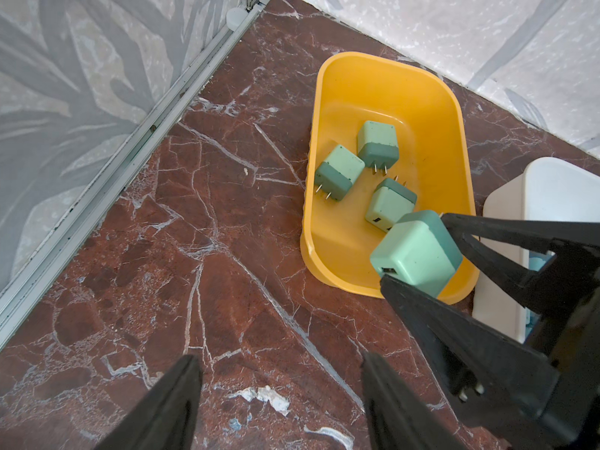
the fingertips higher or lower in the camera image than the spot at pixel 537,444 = higher
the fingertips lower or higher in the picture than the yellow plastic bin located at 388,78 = lower
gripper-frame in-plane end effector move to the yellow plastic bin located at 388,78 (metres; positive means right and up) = [0.128, 0.096]
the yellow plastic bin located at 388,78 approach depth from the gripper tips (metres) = 0.274
